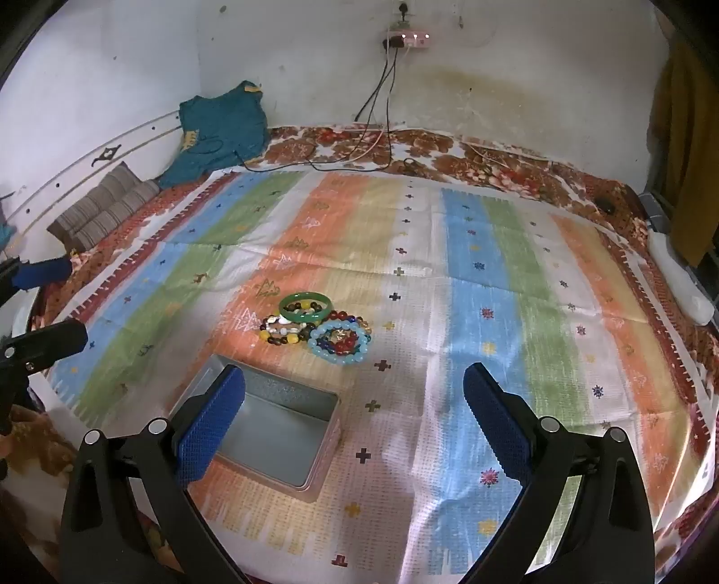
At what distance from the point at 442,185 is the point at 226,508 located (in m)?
0.804

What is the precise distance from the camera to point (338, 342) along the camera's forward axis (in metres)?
0.339

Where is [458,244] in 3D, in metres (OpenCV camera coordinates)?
(0.189, -0.092, 0.494)

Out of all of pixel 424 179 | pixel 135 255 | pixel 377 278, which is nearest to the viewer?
pixel 377 278

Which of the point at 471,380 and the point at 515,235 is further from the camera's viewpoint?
the point at 515,235

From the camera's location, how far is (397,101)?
0.852 m

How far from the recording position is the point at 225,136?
827 millimetres

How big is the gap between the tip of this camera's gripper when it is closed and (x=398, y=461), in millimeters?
159

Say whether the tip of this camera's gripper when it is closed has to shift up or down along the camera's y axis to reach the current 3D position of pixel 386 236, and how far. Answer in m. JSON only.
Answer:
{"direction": "up", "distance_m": 0.142}

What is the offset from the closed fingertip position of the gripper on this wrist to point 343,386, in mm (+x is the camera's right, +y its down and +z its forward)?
(-18, 68, 170)

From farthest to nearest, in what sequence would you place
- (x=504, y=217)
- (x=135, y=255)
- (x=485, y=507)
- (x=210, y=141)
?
1. (x=210, y=141)
2. (x=504, y=217)
3. (x=135, y=255)
4. (x=485, y=507)

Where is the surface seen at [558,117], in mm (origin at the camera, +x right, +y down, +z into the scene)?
(754, -665, 671)

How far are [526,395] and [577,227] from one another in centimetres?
62.1

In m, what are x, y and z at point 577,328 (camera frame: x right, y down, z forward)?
(0.363, 0.059, 0.350)

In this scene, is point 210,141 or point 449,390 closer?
point 449,390

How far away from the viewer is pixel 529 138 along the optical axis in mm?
782

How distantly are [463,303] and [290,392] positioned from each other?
27.1cm

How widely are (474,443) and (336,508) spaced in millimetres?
155

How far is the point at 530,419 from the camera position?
0.069 meters

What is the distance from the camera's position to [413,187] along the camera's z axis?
2.199 ft

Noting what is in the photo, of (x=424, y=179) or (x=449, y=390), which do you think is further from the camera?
(x=424, y=179)

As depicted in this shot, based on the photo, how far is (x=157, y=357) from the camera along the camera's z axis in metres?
0.295

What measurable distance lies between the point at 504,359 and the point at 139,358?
19.86 inches

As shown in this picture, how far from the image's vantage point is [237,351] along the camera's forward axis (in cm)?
32.3

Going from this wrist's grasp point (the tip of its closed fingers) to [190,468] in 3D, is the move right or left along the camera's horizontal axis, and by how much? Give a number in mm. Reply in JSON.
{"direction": "left", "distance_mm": 51}

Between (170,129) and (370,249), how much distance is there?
3.613 ft

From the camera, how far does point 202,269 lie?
1.428ft
